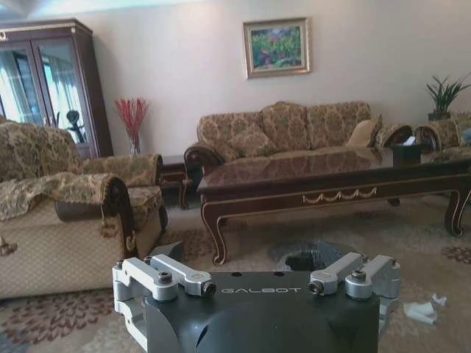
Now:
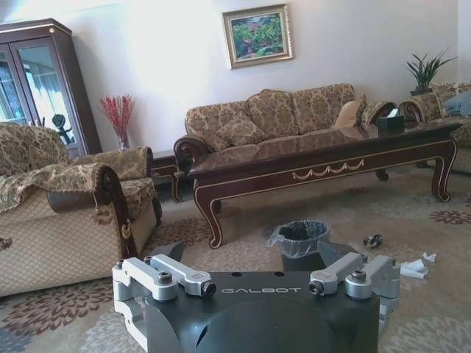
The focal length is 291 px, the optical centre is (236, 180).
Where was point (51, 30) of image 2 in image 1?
[73, 30]
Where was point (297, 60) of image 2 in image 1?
[315, 74]
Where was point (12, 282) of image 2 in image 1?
[14, 285]
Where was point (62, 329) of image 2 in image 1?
[59, 341]
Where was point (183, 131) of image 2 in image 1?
[195, 137]
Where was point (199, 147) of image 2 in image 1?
[210, 157]
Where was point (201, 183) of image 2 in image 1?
[208, 199]
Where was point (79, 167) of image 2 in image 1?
[89, 177]
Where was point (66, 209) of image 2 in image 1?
[73, 219]
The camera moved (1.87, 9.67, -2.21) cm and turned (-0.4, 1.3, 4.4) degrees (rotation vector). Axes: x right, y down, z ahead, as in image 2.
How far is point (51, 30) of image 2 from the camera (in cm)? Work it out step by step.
In image 1: (73, 30)
Lens distortion: small
With the camera's turn undone = (73, 30) rotated by (0.4, -1.3, -4.4) degrees = (52, 39)
Shift in y = 39 - 30 = 9 px, too small to triangulate
Depth ≈ 294.8 cm
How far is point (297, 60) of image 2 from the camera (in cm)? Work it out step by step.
In image 1: (315, 74)
Lens distortion: small
With the camera's turn undone = (315, 74) rotated by (0.4, -1.3, -4.4) degrees = (300, 67)
Shift in y = 67 - 60 = 7 px, too small to triangulate
Depth ≈ 363.3 cm
